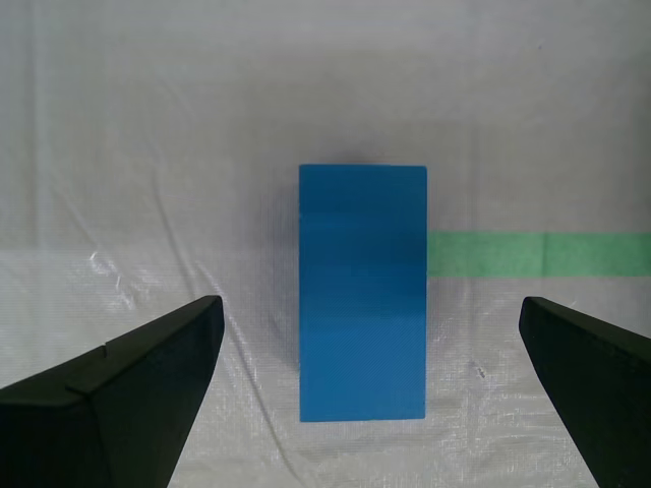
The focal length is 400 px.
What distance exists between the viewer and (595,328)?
8.2 centimetres

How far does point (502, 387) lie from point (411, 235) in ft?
0.284

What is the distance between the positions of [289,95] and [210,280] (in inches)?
3.00

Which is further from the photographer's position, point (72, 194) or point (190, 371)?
point (72, 194)

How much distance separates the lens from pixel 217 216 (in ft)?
0.494

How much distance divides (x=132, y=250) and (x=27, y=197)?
0.141 ft

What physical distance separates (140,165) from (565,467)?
0.211 m

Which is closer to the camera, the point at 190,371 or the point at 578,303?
the point at 190,371

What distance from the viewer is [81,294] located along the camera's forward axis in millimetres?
148

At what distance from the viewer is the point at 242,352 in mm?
152

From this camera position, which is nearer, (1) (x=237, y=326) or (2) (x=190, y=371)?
(2) (x=190, y=371)

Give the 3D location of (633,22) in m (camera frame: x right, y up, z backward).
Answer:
(0.120, 0.090, -0.158)

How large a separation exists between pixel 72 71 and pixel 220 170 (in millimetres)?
65

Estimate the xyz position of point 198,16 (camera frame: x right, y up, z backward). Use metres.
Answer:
(-0.051, 0.087, -0.149)

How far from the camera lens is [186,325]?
0.084 meters

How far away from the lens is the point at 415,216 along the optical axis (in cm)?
12.2

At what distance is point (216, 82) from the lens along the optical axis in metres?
0.150

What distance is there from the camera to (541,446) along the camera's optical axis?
6.51 inches

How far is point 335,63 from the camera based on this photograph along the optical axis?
0.152m

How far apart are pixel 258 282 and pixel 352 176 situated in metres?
0.058

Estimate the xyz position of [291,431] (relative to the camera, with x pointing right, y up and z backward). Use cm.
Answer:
(-1.6, -7.1, -15.3)
